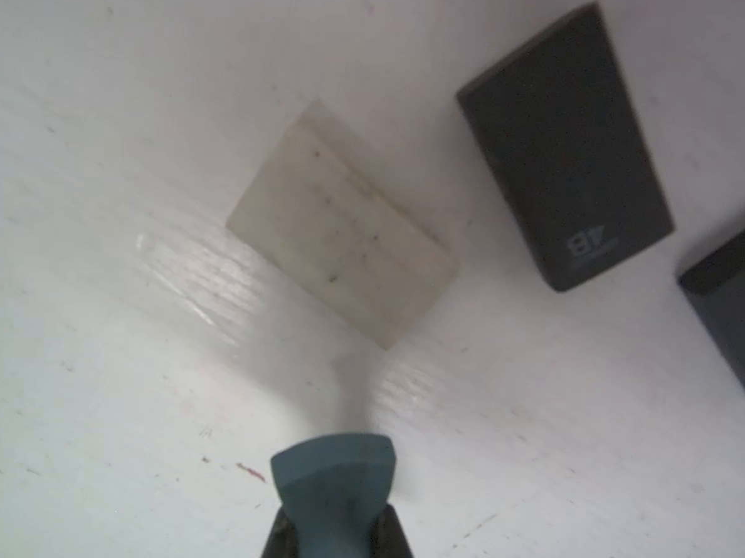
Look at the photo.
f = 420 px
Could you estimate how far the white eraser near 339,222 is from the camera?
It's about 8.5 centimeters away.

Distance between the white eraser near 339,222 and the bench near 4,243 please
Somewhere around 7.8 centimeters.

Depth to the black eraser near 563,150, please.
7.9 centimeters.

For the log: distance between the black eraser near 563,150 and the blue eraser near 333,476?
It comes to 7.4 centimeters.

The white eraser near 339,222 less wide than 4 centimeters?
Yes

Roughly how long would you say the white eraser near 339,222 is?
Roughly 4.4 centimeters at its longest.

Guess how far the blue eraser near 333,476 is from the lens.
The camera is 8.6 centimeters from the blue eraser near 333,476.

